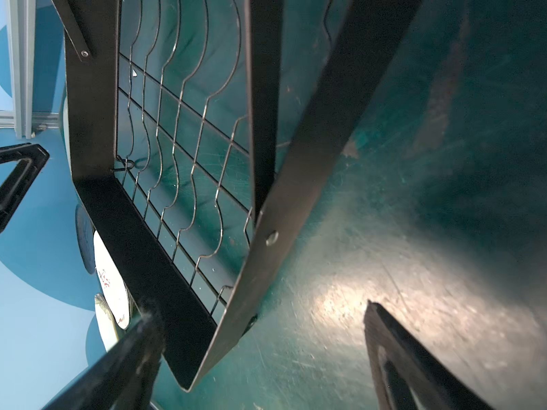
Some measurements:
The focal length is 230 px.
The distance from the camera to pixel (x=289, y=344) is 19.8 centimeters.
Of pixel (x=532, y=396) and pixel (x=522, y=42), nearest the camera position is pixel (x=522, y=42).
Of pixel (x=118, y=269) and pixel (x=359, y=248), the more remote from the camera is pixel (x=118, y=269).
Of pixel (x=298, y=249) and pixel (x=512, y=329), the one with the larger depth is pixel (x=298, y=249).
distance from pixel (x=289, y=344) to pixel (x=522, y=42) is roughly 21.2 centimeters
